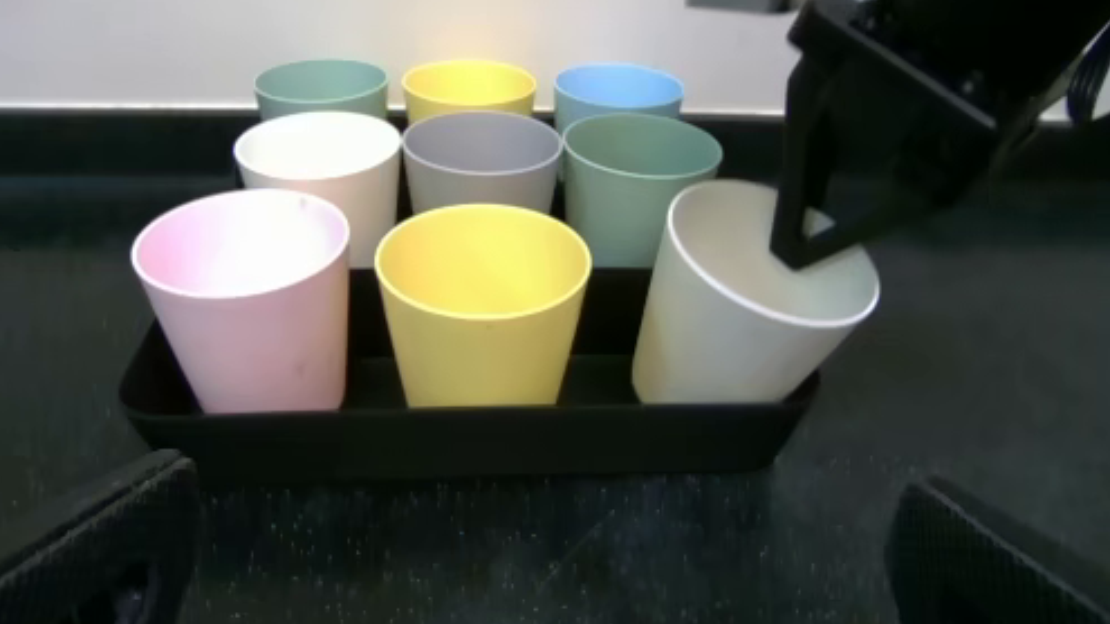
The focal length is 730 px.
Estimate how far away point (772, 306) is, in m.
0.287
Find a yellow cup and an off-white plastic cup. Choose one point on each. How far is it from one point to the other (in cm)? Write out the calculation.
Yellow cup: at (485, 263), depth ≈ 28.9 cm
Off-white plastic cup: at (750, 319), depth ≈ 24.1 cm
Gap in the image plane ≈ 9.1 cm
Depth gap = 28.9 − 24.1 = 4.8 cm
Distance = √(gap in the image plane² + depth gap²) = √(9.1² + 4.8²) = 10.3 cm
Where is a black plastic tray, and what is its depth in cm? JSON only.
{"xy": [590, 434], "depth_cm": 27.1}
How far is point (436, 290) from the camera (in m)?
0.289
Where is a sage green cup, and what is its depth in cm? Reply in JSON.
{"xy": [640, 153], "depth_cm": 37.8}
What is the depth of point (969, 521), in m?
0.083
